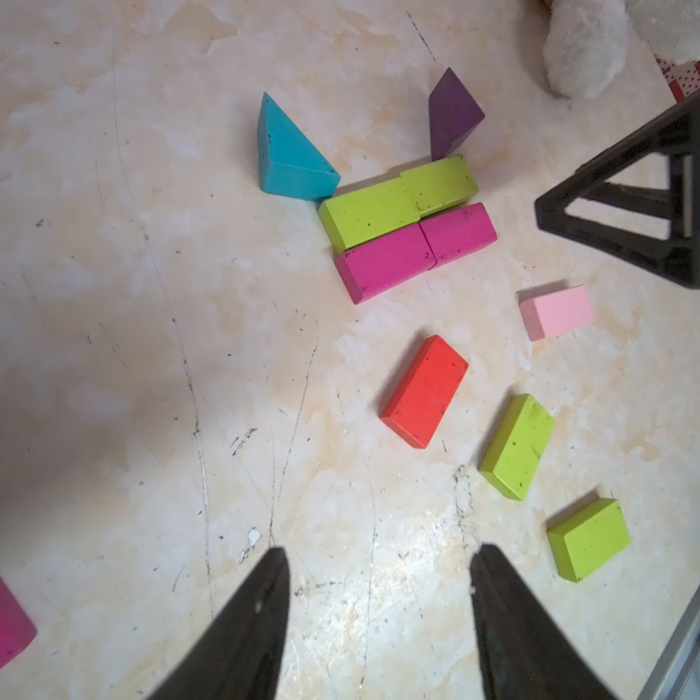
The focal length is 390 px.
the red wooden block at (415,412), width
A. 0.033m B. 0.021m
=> A. 0.033m
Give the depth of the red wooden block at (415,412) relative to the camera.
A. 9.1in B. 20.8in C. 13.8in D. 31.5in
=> A. 9.1in
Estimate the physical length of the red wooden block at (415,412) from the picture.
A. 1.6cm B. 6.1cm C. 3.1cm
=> B. 6.1cm
